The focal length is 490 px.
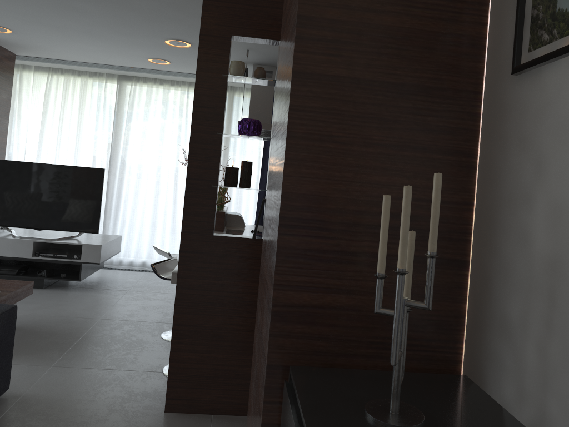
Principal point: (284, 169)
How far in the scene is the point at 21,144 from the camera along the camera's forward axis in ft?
21.4

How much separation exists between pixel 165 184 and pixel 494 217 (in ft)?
19.7

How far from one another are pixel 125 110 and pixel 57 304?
2925 millimetres

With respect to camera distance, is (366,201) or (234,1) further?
(234,1)

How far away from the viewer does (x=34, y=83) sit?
6.54m

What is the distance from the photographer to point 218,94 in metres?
2.73

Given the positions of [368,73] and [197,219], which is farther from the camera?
[197,219]

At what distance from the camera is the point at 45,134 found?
6.55 m

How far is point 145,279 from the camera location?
5.90 m

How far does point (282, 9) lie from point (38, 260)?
12.5 feet

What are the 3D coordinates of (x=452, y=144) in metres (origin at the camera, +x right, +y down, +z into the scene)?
(0.37, -0.06, 1.09)

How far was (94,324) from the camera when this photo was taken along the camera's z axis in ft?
13.3

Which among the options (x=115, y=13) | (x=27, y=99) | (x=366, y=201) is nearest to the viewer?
(x=366, y=201)

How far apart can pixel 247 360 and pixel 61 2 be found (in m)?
3.02

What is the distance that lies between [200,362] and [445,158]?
2.10 m

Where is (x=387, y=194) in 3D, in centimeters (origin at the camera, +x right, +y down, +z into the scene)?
(23, 5, 108)

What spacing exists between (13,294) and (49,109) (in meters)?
3.63

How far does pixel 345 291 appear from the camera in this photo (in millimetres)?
1066

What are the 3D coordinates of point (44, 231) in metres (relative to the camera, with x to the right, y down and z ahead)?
(-2.80, 0.72, 5.73)

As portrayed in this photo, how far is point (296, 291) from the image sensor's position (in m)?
1.06

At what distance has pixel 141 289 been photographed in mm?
5415

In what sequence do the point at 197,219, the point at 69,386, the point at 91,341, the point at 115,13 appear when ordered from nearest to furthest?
1. the point at 197,219
2. the point at 69,386
3. the point at 91,341
4. the point at 115,13

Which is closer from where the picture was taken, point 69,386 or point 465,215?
point 465,215
